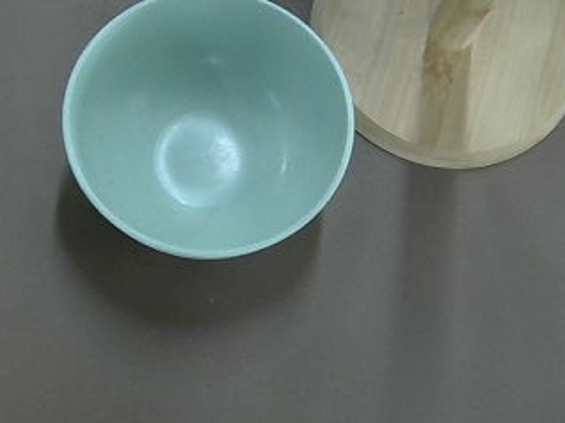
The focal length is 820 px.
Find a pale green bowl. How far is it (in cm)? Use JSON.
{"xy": [210, 119], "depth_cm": 42.6}
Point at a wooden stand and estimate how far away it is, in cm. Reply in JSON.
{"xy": [445, 15], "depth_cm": 42.1}
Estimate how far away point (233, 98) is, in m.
0.425
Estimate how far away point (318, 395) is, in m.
0.401
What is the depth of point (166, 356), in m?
0.403
